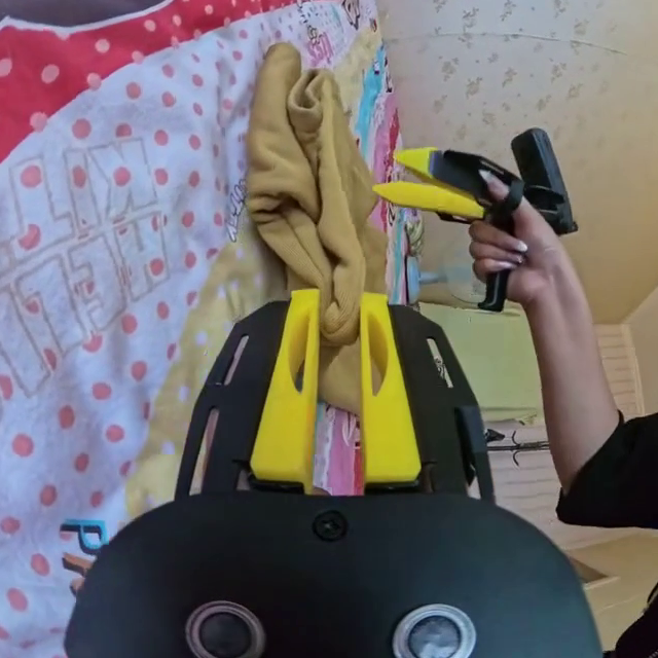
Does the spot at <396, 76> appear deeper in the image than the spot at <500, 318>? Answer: no
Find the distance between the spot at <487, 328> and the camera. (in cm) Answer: Roughly 209.1 centimetres.
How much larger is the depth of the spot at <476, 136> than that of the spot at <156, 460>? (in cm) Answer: That's about 86.7 centimetres.
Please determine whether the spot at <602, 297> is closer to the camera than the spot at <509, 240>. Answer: no
